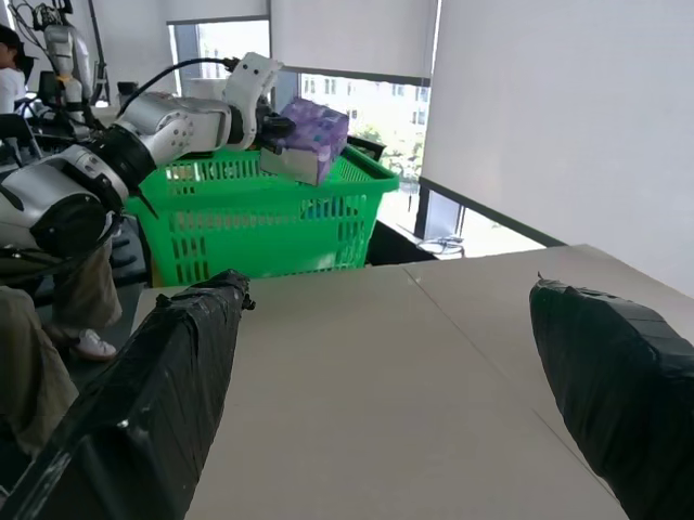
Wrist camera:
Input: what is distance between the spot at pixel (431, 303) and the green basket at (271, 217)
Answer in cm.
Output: 24.5
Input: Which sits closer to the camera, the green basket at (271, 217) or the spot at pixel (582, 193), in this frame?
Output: green basket at (271, 217)
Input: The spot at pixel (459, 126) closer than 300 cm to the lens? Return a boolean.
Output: true
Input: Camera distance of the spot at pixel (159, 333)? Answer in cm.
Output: 6.8
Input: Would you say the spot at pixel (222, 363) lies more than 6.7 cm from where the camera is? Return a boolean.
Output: true
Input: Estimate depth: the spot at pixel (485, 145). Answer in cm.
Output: 104.3
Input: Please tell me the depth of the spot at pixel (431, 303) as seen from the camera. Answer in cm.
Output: 56.7
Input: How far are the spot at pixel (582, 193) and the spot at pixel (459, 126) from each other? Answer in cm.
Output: 39.7
